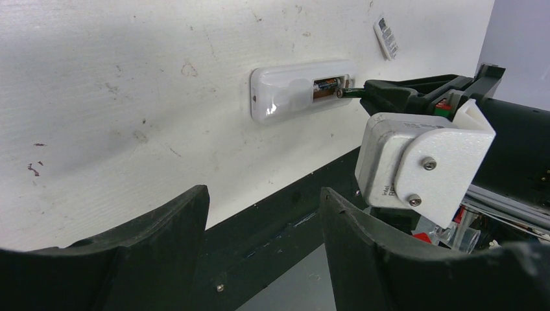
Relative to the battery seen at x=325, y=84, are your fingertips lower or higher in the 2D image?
lower

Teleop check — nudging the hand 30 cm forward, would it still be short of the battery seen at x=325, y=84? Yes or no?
no

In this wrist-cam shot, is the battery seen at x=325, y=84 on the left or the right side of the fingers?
right

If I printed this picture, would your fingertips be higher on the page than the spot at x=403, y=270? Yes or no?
yes

